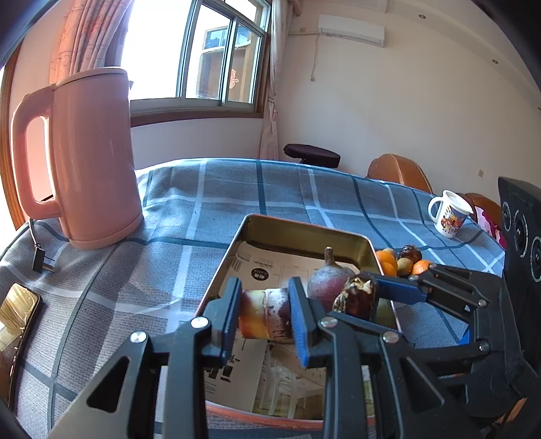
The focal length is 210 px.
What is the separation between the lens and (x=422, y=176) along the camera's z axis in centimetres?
111.8

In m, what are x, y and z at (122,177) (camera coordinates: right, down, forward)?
(-0.190, -0.072, 0.224)

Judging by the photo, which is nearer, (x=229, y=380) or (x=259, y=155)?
(x=229, y=380)

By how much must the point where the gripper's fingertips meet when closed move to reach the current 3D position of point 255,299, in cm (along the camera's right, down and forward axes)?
(-0.5, 0.4, -1.7)

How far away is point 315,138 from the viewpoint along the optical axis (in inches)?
89.83

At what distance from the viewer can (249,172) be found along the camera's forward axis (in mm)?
367

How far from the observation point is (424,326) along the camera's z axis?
0.166 m

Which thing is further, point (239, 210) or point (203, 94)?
point (203, 94)

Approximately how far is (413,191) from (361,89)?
214.6 centimetres

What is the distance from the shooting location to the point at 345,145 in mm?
2186

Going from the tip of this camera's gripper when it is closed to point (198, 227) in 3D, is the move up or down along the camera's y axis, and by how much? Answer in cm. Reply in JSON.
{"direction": "up", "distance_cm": 4.0}

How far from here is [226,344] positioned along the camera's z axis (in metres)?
0.071

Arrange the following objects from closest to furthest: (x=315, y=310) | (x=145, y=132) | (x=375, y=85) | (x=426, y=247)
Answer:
(x=315, y=310), (x=426, y=247), (x=145, y=132), (x=375, y=85)

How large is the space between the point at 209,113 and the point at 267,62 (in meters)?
1.120

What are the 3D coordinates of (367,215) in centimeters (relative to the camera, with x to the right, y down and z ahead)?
(20.5, -3.1, 37.5)

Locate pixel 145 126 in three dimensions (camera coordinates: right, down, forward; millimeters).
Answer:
(-646, -567, 883)

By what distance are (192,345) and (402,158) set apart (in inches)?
67.96

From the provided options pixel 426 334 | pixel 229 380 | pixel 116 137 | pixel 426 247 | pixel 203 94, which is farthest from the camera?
pixel 203 94

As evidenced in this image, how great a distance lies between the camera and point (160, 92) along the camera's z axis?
0.949m

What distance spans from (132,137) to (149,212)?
34.02 inches

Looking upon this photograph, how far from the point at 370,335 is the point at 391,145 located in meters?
2.592

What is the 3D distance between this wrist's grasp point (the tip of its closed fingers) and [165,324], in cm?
9.9

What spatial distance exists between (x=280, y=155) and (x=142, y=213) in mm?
2393

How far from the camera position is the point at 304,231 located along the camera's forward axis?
0.785ft

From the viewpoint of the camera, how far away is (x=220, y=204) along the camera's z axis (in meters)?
0.321

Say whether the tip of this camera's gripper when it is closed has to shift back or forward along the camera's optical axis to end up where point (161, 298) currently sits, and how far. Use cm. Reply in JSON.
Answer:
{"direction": "forward", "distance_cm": 4.2}

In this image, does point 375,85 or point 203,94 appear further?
point 375,85
